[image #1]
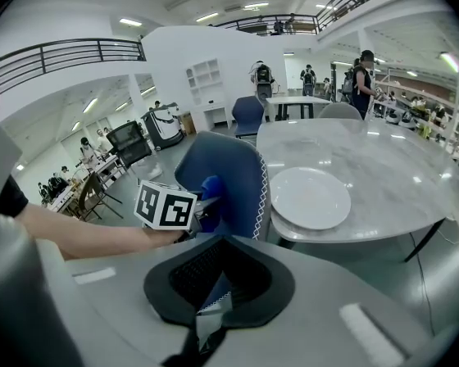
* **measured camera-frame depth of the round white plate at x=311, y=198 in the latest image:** 0.2 metres
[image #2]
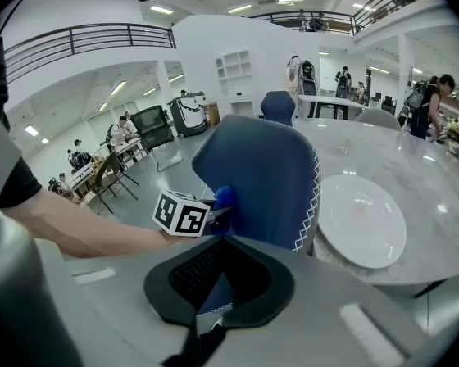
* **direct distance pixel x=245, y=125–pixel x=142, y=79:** 5.9 metres
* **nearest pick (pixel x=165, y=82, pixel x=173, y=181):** pixel x=173, y=181
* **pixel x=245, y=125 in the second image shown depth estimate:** 0.2 metres
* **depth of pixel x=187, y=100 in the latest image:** 2.5 metres
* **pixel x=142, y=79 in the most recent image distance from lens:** 3.2 metres
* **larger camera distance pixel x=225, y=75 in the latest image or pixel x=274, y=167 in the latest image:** pixel x=225, y=75 in the latest image
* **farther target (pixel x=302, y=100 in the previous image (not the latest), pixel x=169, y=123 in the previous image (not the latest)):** pixel x=169, y=123 in the previous image (not the latest)
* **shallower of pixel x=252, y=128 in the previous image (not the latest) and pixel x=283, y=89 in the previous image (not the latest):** pixel x=252, y=128 in the previous image (not the latest)
